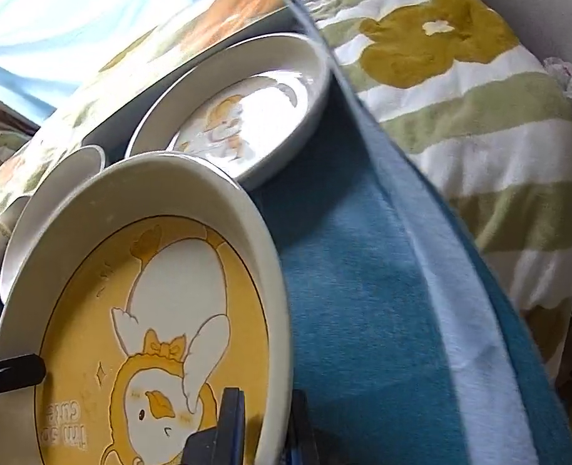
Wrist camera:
measured depth of the floral blanket @ 479,96 ... 414 mm
depth reading for pixel 3,243 ... 358 mm
the cream duck plate @ 241,121 vs the duck drawing @ 134,315 depth delta ... 121 mm
distance the duck drawing @ 134,315 to the floral blanket @ 479,96 ... 450 mm
measured depth of pixel 252,275 ... 139 mm
farther from viewpoint pixel 239,111 vs pixel 346,19 ... pixel 346,19
